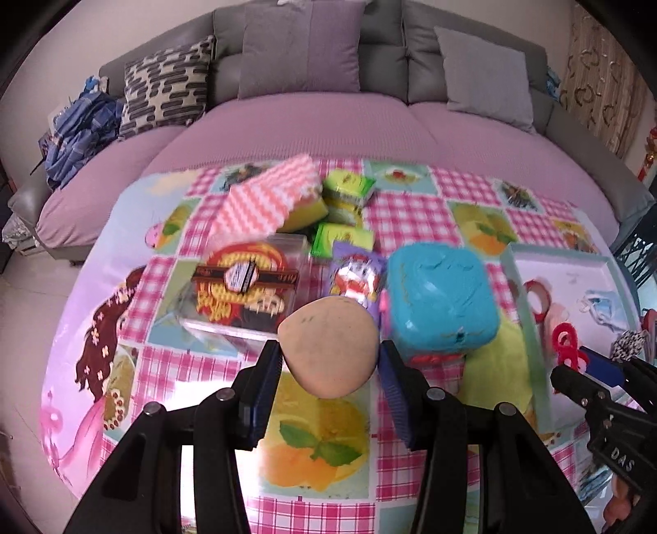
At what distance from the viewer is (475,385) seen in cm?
19.1

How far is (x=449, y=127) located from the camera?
56.7 cm

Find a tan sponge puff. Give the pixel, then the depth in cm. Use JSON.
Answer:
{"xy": [328, 346], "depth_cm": 10.8}

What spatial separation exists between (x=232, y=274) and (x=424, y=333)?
149 mm

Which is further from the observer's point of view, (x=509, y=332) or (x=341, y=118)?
(x=341, y=118)

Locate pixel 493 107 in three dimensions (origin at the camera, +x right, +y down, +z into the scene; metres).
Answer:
(0.574, -0.607, 0.570)

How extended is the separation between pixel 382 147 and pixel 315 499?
0.554 m

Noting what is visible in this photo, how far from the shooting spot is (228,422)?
0.067 metres

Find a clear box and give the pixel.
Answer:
(246, 287)

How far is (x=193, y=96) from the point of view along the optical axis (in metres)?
0.622

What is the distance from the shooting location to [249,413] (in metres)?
0.070

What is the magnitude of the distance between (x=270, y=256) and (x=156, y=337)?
16.1 centimetres

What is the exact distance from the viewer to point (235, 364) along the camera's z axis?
21.4cm

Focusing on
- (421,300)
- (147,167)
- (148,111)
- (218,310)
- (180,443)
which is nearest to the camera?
(180,443)

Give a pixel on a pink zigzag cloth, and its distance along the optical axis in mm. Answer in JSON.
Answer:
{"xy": [267, 197], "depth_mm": 254}

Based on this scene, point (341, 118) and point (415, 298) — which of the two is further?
point (341, 118)

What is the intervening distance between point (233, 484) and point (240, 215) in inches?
10.97

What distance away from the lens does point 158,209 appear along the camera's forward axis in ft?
1.109

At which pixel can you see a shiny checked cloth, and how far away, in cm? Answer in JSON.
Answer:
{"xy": [160, 287], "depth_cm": 26.0}

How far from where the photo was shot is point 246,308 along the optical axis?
7.09 inches

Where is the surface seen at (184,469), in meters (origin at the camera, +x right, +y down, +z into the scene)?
(-0.130, 0.170, 0.154)

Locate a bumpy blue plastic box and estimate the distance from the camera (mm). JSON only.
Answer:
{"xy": [441, 295], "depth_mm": 152}
